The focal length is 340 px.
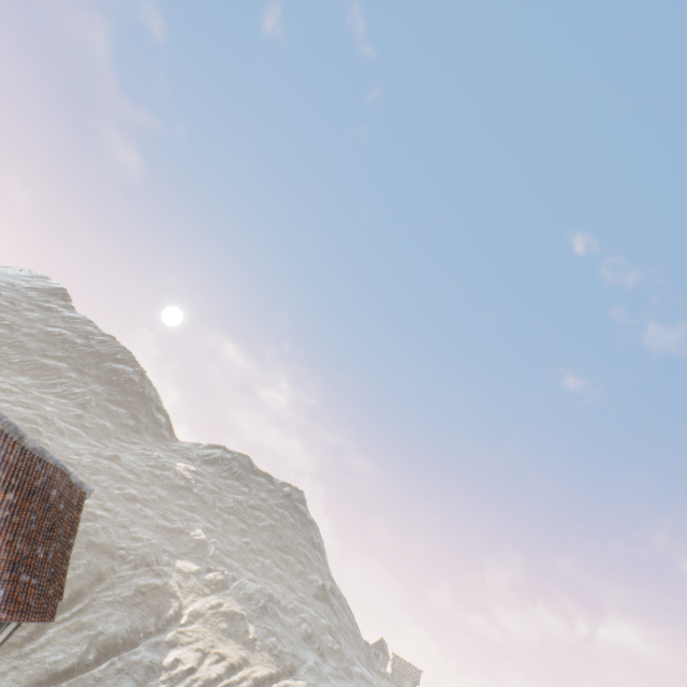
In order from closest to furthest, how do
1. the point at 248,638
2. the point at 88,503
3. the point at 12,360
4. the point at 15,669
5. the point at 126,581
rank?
the point at 15,669, the point at 126,581, the point at 248,638, the point at 88,503, the point at 12,360

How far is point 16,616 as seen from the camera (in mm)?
8781

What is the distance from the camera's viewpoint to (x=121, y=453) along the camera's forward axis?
73.5m

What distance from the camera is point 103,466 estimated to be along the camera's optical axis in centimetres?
5953

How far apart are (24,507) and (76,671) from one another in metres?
28.5

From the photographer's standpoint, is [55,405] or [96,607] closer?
[96,607]

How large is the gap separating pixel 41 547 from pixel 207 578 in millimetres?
50093

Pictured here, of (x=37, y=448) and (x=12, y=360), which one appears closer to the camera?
(x=37, y=448)

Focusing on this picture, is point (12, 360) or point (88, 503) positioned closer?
point (88, 503)

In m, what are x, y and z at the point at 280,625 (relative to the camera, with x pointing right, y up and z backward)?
(-9.29, -41.68, -50.81)

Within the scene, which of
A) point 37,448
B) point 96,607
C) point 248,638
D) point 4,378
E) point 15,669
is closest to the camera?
point 37,448

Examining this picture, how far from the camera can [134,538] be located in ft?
152

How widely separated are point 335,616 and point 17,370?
89909 mm

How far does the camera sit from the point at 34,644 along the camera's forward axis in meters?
25.6

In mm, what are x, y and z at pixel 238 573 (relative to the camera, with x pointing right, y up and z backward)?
(-17881, -39339, -58688)

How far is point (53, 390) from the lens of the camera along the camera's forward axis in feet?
258

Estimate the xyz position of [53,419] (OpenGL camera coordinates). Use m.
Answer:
(-53.73, -14.00, -63.56)

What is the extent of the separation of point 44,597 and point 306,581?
84782 mm

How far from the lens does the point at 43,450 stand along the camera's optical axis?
9.96m

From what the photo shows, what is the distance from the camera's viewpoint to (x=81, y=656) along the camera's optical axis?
26.6 m

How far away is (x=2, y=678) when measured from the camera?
73.7 ft

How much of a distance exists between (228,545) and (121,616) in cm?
3639

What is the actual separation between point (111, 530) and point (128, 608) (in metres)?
12.5
